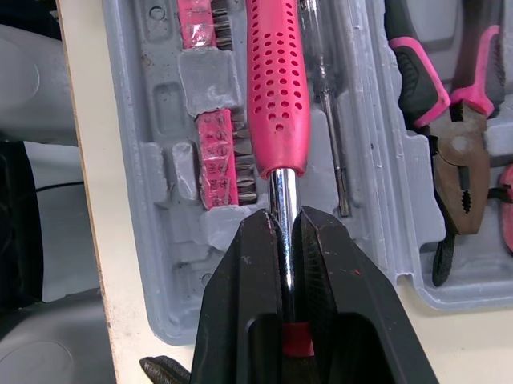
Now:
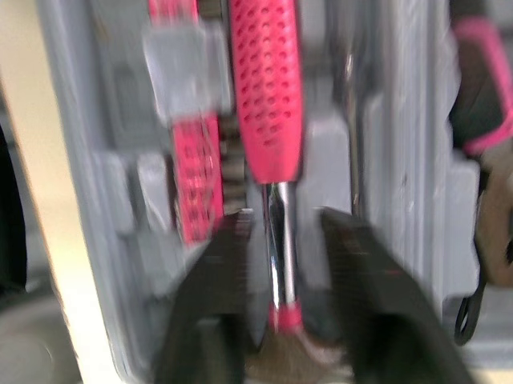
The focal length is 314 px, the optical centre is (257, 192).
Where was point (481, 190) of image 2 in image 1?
[432, 154]
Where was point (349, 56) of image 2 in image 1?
[322, 68]
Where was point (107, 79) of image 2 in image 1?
[150, 94]
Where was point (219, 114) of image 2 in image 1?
[232, 112]
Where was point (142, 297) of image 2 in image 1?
[171, 260]
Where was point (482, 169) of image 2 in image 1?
[430, 138]
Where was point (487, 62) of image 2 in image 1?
[418, 62]
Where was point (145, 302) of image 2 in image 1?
[174, 267]
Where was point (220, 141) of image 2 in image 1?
[233, 131]
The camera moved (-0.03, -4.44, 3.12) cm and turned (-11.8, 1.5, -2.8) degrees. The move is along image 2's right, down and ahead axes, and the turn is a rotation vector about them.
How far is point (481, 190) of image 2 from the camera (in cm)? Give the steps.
In image 1: (432, 154)
Lens distortion: small
With the camera's turn undone = (432, 154) rotated by (11.8, -1.5, 2.8) degrees = (432, 96)
Disparity in y = 96 − 190 = -94 px
Pixels from centre = 96 − 192 = -96 px
Depth = (focal length × move down − pixels from centre × move ahead) ÷ disparity = (314 × (-4.44) − (-96) × 3.12) ÷ (-94) = (-1394.16 − (-299.52)) ÷ (-94) = -1094.64 ÷ (-94) = 11.6 cm
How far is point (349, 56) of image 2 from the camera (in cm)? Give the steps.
In image 1: (322, 68)
Lens distortion: small
With the camera's turn undone = (322, 68) rotated by (11.8, -1.5, 2.8) degrees = (328, -10)
Disparity in y = -10 − 56 = -66 px
Pixels from centre = -10 − 192 = -202 px
Depth = (focal length × move down − pixels from centre × move ahead) ÷ disparity = (314 × (-4.44) − (-202) × 3.12) ÷ (-66) = (-1394.16 − (-630.24)) ÷ (-66) = -763.92 ÷ (-66) = 11.6 cm
